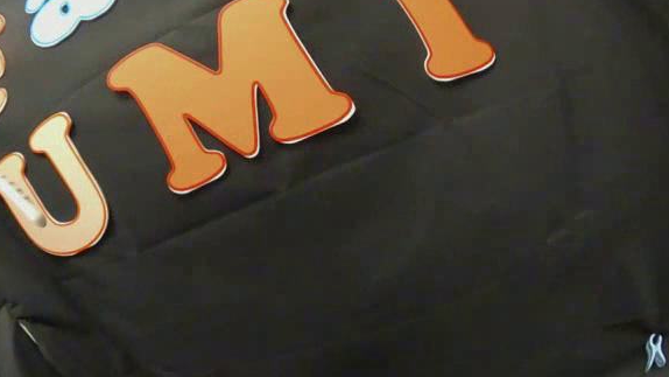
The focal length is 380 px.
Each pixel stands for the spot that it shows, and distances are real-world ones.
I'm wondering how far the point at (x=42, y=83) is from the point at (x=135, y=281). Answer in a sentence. distance from the point at (x=135, y=281) to the point at (x=42, y=83) is roughly 53.8 cm
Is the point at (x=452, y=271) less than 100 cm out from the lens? yes
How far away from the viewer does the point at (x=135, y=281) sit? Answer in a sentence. The range from the camera to the point at (x=135, y=281) is 67.4 cm.
